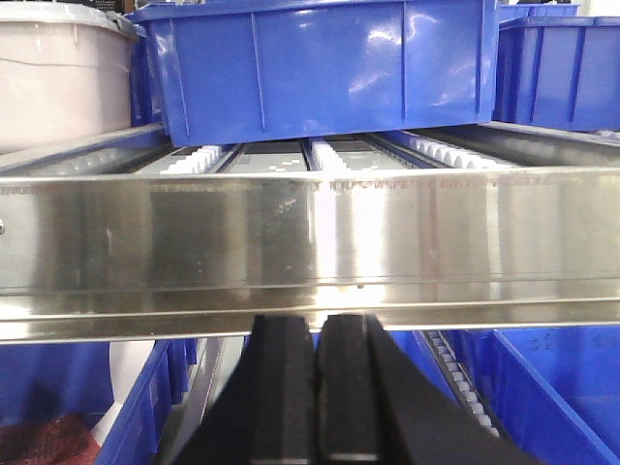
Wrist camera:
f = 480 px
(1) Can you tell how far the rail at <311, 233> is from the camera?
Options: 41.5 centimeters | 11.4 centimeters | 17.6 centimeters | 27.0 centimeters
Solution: 27.0 centimeters
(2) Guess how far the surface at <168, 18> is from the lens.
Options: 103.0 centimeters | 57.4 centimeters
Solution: 57.4 centimeters
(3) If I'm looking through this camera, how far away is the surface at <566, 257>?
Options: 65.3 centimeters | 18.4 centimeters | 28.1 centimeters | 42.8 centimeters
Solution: 28.1 centimeters
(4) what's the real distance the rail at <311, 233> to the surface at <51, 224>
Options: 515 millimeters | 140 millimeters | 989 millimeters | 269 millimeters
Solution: 140 millimeters
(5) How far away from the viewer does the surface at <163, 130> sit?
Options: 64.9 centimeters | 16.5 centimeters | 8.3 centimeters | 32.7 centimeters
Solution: 64.9 centimeters
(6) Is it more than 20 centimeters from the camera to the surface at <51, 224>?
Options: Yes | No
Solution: Yes
